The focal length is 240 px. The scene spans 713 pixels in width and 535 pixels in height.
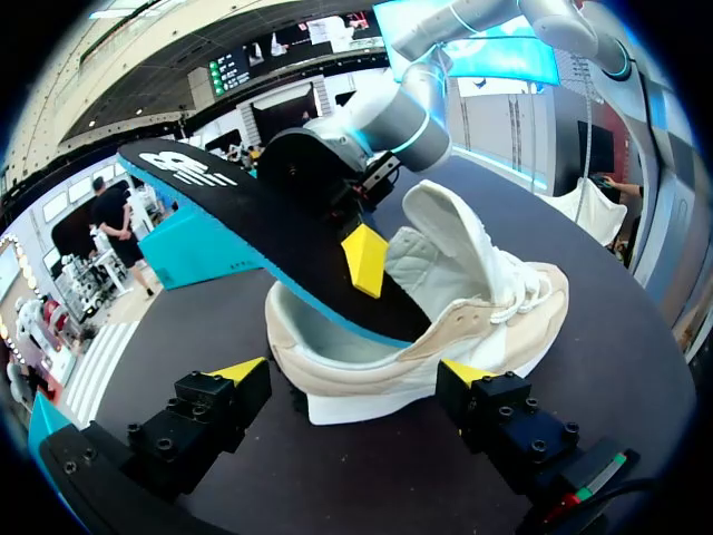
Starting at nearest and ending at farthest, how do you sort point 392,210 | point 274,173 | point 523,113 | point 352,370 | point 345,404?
1. point 352,370
2. point 345,404
3. point 274,173
4. point 392,210
5. point 523,113

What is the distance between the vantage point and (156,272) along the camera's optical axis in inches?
15.95

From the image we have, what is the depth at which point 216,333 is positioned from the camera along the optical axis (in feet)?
0.967

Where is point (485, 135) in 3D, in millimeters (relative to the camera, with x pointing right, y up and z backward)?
(2465, 2592, -3379)

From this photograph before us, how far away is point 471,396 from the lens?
0.234 feet

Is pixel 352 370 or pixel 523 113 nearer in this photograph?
pixel 352 370

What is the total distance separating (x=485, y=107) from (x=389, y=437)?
4.767 m

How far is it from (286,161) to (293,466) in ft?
0.850

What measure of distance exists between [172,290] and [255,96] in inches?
313.33

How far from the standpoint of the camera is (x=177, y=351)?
0.276 metres

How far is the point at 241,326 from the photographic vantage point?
299mm

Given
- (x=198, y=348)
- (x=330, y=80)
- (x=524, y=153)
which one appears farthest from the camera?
(x=330, y=80)

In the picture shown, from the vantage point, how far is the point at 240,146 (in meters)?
6.080

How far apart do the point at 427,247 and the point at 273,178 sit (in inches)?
5.49

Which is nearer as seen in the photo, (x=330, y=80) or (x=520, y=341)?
(x=520, y=341)

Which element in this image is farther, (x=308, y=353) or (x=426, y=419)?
(x=426, y=419)

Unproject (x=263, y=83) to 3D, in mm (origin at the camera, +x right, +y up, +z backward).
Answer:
(-2838, 5953, -5179)

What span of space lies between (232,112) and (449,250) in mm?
8401

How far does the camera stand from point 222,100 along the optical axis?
514.9 centimetres

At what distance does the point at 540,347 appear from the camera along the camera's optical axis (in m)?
0.139

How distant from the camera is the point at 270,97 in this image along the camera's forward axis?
5.560m

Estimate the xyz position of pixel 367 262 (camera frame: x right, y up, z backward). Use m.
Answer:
(0.008, 0.006, -0.138)

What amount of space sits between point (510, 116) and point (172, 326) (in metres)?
4.291
